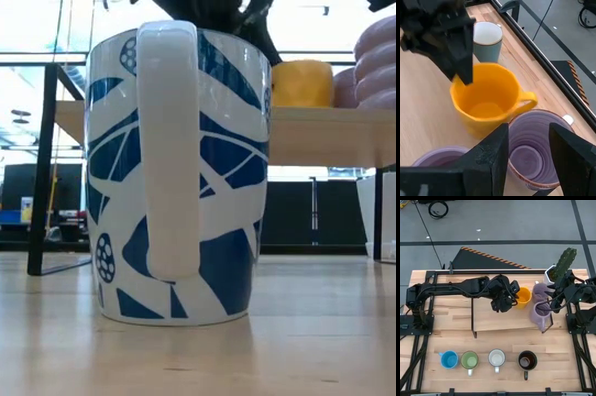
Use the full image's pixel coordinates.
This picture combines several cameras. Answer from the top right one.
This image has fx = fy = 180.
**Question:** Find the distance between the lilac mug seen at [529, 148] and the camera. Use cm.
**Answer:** 25.0

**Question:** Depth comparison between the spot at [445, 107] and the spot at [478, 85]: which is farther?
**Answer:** spot at [445, 107]

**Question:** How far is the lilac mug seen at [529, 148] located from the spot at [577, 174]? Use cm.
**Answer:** 18.8

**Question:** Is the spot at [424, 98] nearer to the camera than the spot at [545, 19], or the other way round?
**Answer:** spot at [424, 98]

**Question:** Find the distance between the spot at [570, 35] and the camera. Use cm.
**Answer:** 209.2

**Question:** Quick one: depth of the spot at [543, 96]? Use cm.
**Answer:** 53.2

